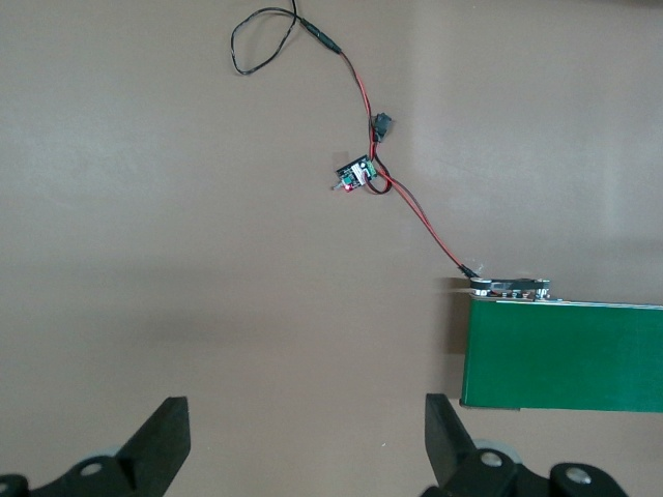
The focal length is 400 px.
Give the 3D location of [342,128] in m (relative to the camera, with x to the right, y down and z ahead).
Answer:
(0.011, -0.176, 0.570)

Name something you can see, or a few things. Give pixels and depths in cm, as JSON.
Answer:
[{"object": "conveyor belt", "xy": [565, 357], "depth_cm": 54.4}]

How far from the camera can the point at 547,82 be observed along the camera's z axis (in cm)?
57.0

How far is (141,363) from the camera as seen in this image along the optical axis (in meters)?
0.600

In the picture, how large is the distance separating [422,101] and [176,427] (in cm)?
54.1

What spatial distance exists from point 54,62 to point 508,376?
2.481 feet

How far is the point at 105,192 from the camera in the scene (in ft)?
1.868

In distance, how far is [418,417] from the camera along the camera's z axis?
0.622 metres

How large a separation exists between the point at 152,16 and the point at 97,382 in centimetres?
53.4

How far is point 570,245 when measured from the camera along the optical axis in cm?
59.8

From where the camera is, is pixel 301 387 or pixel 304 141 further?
pixel 301 387

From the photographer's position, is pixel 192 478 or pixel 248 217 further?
pixel 192 478

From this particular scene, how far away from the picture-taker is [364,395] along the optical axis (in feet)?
2.020

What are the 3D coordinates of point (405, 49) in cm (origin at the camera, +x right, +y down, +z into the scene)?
(9.9, -28.6, 56.0)

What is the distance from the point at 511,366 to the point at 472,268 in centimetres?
14.6

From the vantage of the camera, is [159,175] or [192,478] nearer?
[159,175]

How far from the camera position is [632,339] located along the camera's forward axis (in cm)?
54.6

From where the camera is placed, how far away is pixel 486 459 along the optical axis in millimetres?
105
